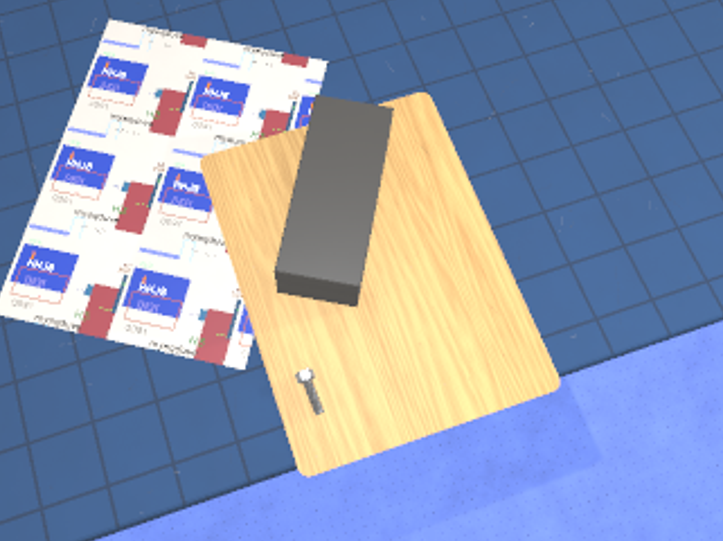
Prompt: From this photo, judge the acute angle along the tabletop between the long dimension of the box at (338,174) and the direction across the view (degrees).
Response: 80°.

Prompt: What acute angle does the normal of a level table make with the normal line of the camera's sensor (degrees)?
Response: 21°.

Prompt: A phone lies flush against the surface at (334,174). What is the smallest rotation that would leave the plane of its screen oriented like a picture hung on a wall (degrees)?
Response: 90°.

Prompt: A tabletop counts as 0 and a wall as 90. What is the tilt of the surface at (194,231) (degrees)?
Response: 0°.

